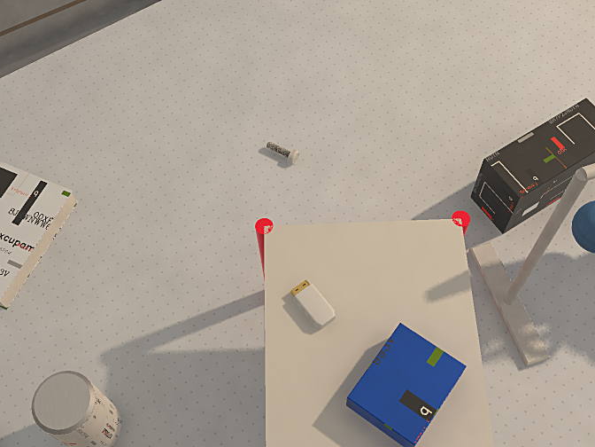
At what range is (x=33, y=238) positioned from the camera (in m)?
0.957

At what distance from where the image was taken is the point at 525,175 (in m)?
0.902

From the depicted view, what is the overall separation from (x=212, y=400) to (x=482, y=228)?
40.7cm

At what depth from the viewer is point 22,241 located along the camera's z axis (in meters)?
0.955

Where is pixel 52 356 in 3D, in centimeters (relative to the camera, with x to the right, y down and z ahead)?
(-30.0, 16.4, 91.3)

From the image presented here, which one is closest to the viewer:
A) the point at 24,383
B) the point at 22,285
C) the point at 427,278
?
the point at 427,278

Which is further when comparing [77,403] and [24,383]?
[24,383]

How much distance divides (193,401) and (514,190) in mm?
455

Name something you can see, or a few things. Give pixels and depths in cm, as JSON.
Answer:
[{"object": "book", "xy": [2, 234], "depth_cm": 96.0}, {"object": "can", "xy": [75, 411], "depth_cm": 75.8}, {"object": "bolt", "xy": [284, 152], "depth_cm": 102.5}, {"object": "box", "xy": [405, 386], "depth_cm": 66.7}]

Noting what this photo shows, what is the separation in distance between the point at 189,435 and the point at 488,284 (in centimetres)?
40.3

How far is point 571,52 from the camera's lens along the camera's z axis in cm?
110.5

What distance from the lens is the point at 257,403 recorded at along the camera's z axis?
87.9cm

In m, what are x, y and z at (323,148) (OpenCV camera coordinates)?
(0.036, -0.104, 1.041)

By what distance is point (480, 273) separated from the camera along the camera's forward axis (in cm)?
94.2

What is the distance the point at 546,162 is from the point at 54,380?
0.617 metres

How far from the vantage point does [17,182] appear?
997mm

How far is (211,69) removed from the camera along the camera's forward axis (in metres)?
1.112
